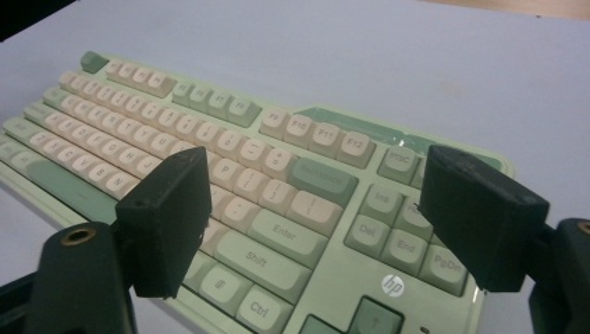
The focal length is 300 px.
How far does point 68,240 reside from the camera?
0.218 ft

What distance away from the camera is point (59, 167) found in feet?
0.700

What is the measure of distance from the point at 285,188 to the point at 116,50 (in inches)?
12.39

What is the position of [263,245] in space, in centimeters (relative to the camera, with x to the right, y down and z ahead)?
(-1.6, 4.0, 15.7)

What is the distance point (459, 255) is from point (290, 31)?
0.987 feet

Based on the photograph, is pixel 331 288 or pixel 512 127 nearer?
pixel 331 288

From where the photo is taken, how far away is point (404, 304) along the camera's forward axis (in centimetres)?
13.2

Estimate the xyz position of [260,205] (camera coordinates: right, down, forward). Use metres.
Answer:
(-0.019, 0.021, 0.173)

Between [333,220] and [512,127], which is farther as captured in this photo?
[512,127]

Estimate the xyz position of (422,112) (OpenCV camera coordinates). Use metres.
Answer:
(0.099, -0.043, 0.232)

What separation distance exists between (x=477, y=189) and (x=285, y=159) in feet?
0.371

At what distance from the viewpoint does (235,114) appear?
20.5cm

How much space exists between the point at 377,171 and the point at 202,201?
4.20 inches

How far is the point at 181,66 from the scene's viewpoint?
316mm

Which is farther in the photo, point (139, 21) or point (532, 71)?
point (139, 21)

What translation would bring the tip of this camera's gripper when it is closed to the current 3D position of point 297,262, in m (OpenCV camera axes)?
(-0.007, 0.039, 0.037)

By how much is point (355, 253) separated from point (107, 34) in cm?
41.6

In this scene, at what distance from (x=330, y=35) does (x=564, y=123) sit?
210mm

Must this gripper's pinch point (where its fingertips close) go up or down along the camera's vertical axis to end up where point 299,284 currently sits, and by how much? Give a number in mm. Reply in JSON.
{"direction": "down", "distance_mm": 47}

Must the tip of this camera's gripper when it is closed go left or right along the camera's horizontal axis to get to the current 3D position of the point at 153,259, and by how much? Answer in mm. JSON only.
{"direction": "left", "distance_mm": 42}

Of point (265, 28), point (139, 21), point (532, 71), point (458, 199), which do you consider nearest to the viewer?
point (458, 199)

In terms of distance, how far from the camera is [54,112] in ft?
0.810

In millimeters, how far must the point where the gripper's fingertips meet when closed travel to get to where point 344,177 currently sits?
55

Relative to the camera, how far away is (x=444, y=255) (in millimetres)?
137

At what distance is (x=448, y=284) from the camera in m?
0.131

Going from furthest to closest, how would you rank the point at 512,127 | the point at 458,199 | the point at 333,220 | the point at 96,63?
the point at 96,63 > the point at 512,127 > the point at 333,220 > the point at 458,199

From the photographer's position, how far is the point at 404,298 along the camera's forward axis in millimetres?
134
